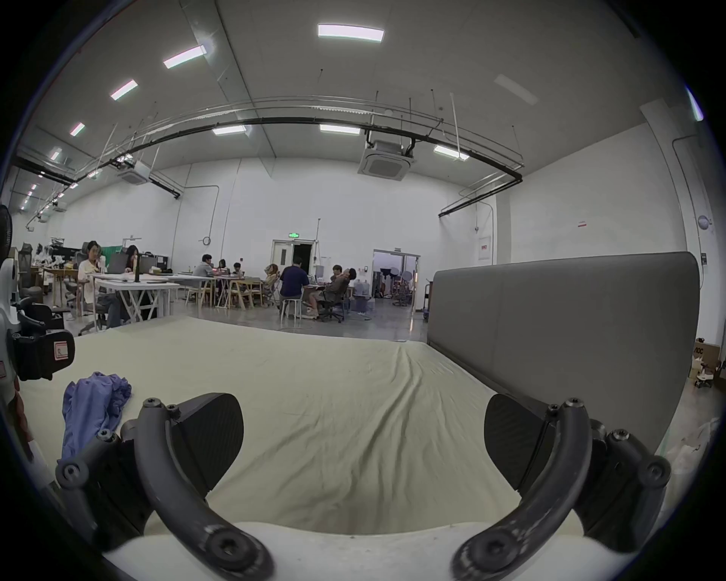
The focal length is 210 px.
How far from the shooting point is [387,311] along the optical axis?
23.385 feet

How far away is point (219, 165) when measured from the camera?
626.1 centimetres

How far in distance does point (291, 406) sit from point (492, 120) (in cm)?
650.0

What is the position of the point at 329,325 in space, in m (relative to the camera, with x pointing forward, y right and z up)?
(4.239, -0.662, -0.699)

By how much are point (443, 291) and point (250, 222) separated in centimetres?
735.4

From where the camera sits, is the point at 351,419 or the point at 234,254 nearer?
the point at 351,419

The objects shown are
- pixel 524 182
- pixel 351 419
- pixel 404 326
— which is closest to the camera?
pixel 351 419

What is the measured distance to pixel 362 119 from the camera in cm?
447.4

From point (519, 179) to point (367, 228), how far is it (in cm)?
503.4

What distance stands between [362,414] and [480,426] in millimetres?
350

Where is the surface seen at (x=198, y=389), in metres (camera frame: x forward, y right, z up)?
(0.500, -0.520, -0.313)

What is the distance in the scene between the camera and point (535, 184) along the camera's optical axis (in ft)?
16.98

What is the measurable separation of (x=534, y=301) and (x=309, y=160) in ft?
27.15

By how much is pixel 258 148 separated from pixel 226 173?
2.41m

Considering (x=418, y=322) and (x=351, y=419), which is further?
(x=418, y=322)

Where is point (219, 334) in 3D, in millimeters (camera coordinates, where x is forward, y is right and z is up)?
(1080, -851, -264)

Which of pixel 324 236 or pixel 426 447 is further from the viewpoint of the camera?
pixel 324 236

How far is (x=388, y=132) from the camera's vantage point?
322.1cm

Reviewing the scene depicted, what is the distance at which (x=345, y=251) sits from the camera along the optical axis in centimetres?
723.9

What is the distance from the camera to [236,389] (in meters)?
0.57

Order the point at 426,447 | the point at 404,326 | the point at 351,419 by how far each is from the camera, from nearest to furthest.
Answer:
the point at 426,447 < the point at 351,419 < the point at 404,326

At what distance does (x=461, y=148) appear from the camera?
3.42 metres

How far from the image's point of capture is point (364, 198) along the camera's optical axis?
23.691 ft
